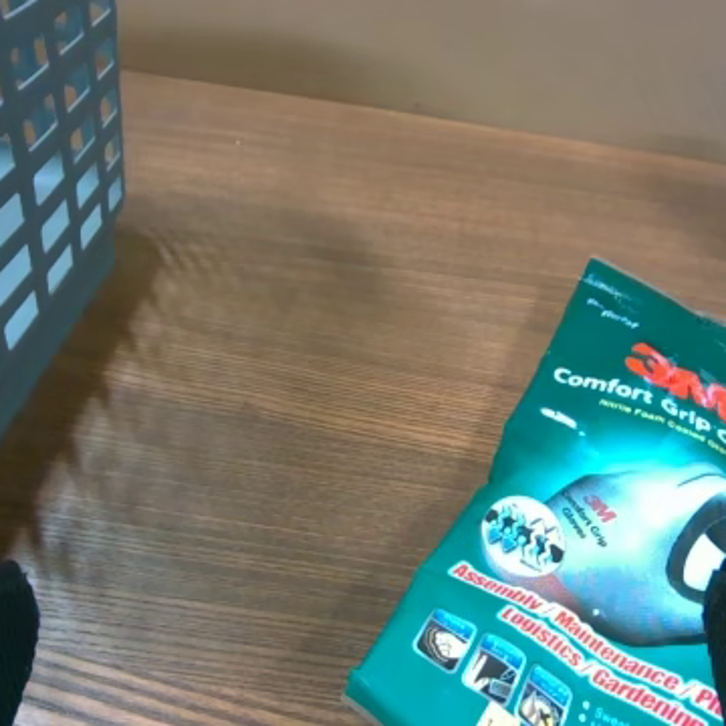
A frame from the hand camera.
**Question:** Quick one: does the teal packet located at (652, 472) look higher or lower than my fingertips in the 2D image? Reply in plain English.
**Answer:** The teal packet located at (652, 472) is higher in the 2D image.

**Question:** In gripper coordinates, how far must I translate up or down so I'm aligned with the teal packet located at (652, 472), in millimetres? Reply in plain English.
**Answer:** Go 88 millimetres down.

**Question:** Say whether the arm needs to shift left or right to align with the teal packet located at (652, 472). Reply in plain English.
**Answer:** My answer: right.

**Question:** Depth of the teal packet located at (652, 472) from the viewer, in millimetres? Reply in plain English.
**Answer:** I'd estimate 273 millimetres.

